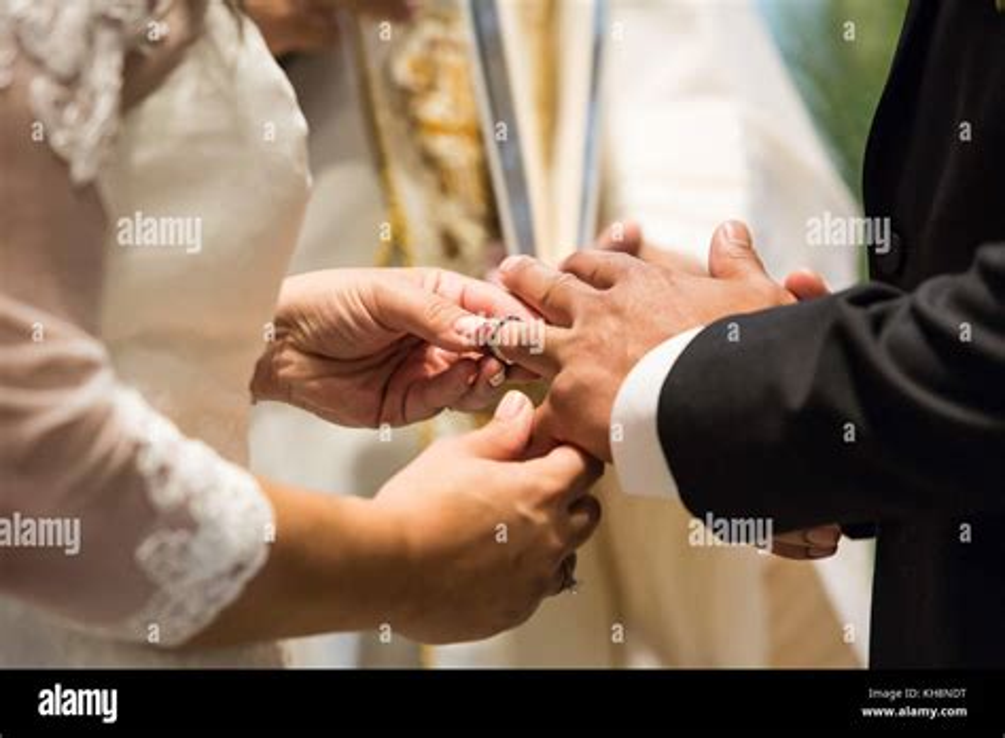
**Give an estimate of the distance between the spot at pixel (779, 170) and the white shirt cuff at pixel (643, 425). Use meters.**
approx 0.568 m

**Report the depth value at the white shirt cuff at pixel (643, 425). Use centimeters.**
The white shirt cuff at pixel (643, 425) sits about 127.2 cm away.

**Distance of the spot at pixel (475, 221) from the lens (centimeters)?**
It's about 170.7 cm away.

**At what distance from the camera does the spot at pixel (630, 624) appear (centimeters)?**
Somewhere near 168.7 cm.

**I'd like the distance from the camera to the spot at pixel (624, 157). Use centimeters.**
I'd say 175.6 cm.

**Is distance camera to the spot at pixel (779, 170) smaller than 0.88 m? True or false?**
False.

